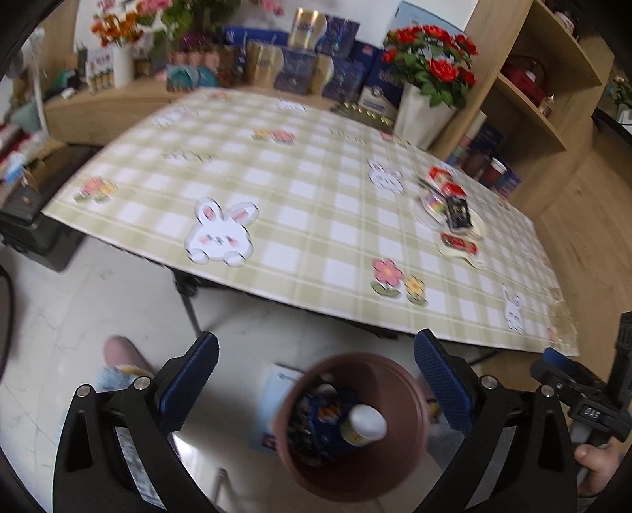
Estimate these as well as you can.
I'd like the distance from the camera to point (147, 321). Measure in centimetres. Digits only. 59.4
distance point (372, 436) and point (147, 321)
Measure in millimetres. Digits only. 674
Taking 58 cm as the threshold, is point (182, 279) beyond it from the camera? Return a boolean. False
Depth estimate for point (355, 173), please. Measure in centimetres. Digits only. 39.6
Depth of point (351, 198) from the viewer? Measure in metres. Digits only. 0.350
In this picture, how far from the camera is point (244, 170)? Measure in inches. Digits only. 12.8
